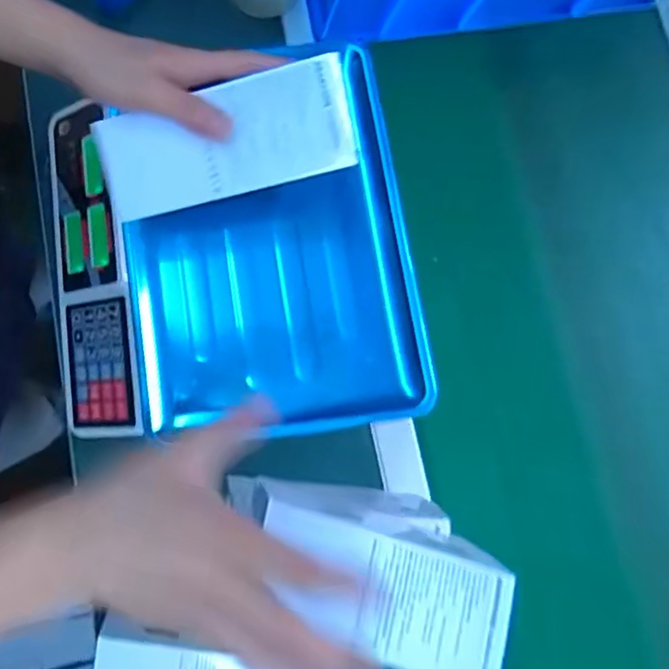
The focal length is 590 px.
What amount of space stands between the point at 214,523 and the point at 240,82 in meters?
0.256

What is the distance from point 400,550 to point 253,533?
0.136 m

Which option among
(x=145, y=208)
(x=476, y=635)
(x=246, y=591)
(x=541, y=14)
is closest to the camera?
(x=246, y=591)

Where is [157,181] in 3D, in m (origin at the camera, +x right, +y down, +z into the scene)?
(-0.118, -0.102, 0.369)

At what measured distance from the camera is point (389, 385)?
0.536 metres

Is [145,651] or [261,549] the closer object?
[261,549]

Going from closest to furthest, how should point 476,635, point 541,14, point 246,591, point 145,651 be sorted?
point 246,591 → point 476,635 → point 145,651 → point 541,14

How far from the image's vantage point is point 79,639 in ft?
3.629

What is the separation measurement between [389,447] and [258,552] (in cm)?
32.2

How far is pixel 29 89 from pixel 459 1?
0.460 meters

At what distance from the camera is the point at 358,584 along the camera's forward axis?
330 millimetres

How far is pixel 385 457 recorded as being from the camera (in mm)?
630

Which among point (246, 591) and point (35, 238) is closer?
point (246, 591)

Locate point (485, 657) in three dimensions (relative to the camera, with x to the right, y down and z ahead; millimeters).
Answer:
(82, 191, 440)

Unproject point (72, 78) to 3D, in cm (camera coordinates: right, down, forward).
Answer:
(-17.1, -16.7, 33.9)

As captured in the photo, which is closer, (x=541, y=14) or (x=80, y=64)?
(x=80, y=64)

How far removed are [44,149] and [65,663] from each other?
38.34 inches

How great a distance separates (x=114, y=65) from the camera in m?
0.328

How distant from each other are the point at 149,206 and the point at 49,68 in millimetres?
113

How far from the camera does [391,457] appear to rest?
0.632 metres

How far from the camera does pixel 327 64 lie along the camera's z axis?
1.133 feet

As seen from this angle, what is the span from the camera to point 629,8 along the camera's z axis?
72.7cm

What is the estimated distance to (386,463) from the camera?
63.1 centimetres
